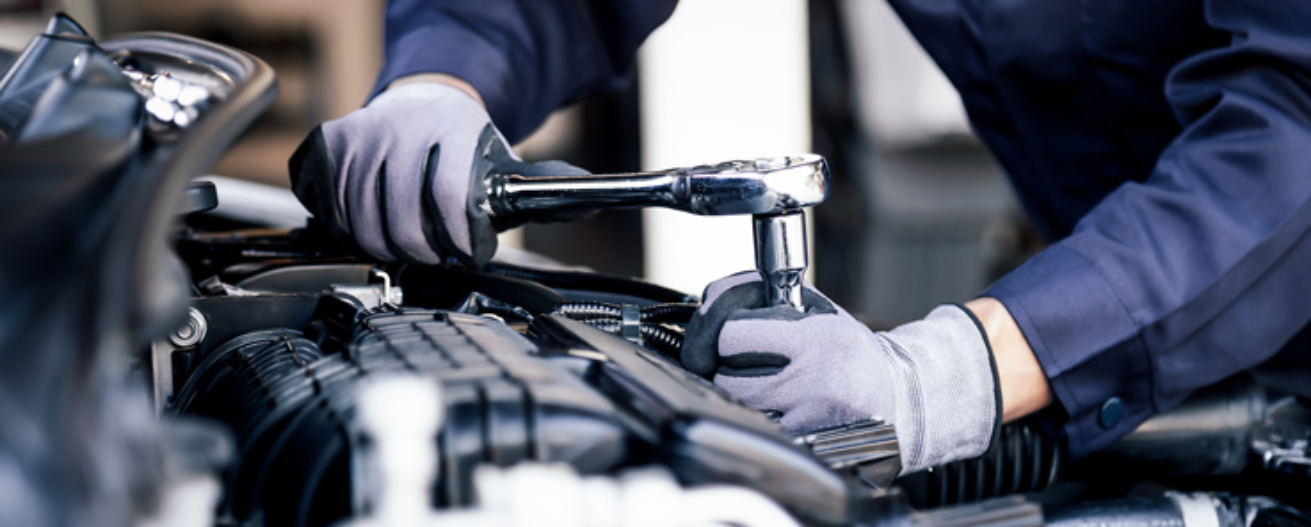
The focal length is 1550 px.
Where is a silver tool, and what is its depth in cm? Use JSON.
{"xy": [694, 194], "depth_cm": 75.0}
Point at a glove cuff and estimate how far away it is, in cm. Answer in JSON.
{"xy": [943, 389], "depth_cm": 82.8}
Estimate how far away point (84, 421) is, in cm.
48.8
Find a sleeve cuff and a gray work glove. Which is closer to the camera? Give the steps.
Sleeve cuff: pixel (1082, 346), depth ≈ 90.0 cm
Gray work glove: pixel (849, 369), depth ≈ 76.9 cm
Comparison: 76.9 < 90.0
Closer to the camera: gray work glove
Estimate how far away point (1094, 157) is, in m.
1.16
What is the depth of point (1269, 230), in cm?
91.4
